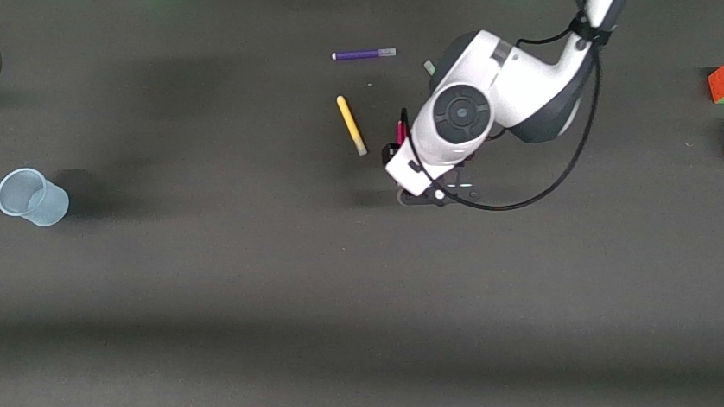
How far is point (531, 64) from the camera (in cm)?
69.8
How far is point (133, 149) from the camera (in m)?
1.128
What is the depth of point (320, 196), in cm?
107.8
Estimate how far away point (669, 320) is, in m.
0.971
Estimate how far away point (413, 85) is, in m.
1.153
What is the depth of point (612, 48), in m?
1.159
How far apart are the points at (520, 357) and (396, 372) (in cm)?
21.4
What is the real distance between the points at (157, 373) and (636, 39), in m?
1.135
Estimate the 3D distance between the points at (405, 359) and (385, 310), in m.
0.087
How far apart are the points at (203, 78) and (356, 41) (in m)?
0.330
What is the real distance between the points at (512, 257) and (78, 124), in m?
0.889
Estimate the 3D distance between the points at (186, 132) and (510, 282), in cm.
68.0
